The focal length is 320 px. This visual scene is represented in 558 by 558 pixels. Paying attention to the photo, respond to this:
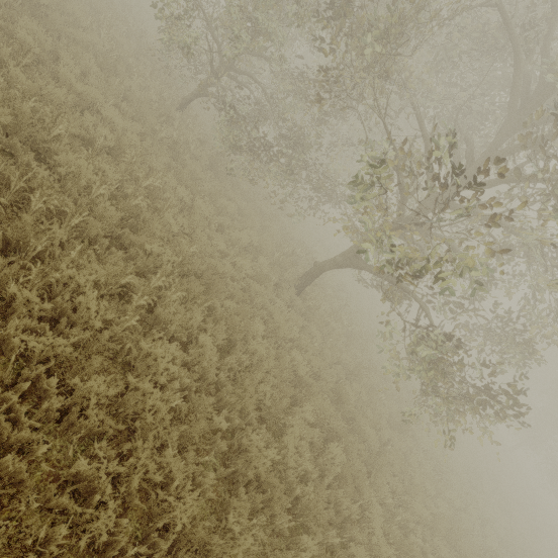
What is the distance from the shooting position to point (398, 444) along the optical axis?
10445mm

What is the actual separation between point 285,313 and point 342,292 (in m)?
7.69

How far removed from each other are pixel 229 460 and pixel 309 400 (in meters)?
2.59

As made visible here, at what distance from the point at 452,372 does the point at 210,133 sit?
1239 centimetres

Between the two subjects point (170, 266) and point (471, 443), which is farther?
point (471, 443)

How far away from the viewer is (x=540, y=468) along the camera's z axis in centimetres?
2913

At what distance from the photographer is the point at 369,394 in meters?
10.7

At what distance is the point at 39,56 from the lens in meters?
7.92

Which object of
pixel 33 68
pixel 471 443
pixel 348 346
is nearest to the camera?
pixel 33 68

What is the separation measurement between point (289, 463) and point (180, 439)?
1966mm

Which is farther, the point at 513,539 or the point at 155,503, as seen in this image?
the point at 513,539

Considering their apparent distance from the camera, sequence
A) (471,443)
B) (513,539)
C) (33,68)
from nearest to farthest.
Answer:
(33,68) < (513,539) < (471,443)

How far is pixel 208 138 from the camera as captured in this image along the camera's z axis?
1368 centimetres

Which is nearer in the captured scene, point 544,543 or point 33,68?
point 33,68

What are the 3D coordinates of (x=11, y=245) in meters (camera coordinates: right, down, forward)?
(-3.56, -0.44, 4.24)

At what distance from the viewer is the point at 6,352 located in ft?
11.3

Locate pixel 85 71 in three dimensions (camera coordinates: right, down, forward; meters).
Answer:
(-5.24, -5.57, 8.92)

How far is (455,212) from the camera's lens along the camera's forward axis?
5.19 metres

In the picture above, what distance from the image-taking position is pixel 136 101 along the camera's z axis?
10.5 m

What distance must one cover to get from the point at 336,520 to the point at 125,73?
13934mm

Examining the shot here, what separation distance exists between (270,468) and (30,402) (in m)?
3.47

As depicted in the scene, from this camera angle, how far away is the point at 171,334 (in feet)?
17.5
